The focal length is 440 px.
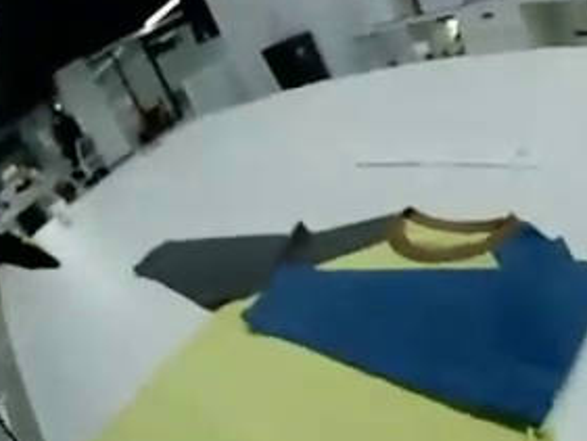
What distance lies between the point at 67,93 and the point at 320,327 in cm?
613.1

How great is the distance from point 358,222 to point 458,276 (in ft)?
0.573

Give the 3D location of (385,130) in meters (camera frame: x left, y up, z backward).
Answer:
(-0.156, 0.160, -0.755)

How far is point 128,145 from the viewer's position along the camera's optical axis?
19.114ft

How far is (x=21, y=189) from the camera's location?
5.065 meters

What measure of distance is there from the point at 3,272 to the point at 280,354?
167.0 cm

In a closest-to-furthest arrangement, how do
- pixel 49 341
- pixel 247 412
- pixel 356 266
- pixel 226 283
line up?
pixel 247 412 → pixel 356 266 → pixel 226 283 → pixel 49 341

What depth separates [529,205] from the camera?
0.394 metres

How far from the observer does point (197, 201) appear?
2.885 feet

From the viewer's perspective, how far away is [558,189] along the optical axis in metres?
0.395

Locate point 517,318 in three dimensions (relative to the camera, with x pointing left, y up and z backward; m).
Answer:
(-0.157, -0.067, -0.279)

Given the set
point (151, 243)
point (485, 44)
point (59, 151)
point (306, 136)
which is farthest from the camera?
point (59, 151)

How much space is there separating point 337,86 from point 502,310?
1.120 m

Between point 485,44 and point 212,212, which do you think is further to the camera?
point 485,44

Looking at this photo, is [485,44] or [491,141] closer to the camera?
[491,141]

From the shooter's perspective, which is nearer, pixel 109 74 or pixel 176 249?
pixel 176 249

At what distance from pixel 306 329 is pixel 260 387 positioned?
6.7cm

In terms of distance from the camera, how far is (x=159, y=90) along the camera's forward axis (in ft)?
19.319

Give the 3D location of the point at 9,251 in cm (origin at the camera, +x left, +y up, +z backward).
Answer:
(27.3, -1.8, -36.0)

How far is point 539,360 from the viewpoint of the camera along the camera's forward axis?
24.0 cm

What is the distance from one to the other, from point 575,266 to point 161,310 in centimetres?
47.2

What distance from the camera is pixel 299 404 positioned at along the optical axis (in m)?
0.309

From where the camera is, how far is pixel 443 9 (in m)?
2.288
